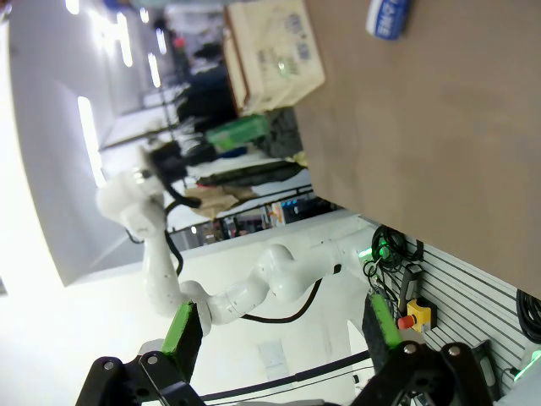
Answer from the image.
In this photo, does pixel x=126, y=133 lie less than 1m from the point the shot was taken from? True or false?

false

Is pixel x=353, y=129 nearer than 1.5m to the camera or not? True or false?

true

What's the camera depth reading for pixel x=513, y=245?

0.279m

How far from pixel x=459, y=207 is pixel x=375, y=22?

0.284m

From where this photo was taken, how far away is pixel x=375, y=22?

0.354m

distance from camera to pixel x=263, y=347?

2.108m

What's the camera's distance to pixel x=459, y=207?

0.372m

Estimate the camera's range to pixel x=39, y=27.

1.699m

